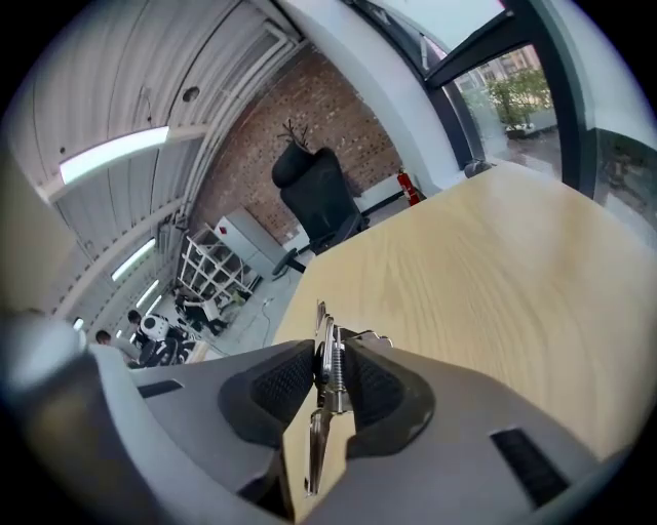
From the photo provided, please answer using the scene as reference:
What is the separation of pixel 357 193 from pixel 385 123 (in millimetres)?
1074

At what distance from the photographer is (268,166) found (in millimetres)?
2207

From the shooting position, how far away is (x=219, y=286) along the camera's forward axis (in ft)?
12.074

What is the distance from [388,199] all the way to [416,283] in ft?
7.969

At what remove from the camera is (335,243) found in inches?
22.23

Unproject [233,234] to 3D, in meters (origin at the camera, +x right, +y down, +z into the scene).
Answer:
(-1.728, -0.532, 2.511)

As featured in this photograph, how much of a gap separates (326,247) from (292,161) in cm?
54.7

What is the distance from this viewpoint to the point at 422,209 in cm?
30.6

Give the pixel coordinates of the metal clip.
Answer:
(325,360)

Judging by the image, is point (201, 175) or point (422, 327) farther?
point (201, 175)

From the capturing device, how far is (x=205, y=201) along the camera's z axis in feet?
9.127

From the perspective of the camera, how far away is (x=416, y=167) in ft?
4.209

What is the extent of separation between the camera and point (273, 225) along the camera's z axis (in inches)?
115.50

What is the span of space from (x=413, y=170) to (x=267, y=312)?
9.034 ft

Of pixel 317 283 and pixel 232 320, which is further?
pixel 232 320

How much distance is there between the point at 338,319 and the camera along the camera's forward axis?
25.1cm

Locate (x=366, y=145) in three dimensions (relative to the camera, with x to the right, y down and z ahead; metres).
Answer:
(0.509, -1.633, 1.801)

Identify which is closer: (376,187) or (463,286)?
(463,286)
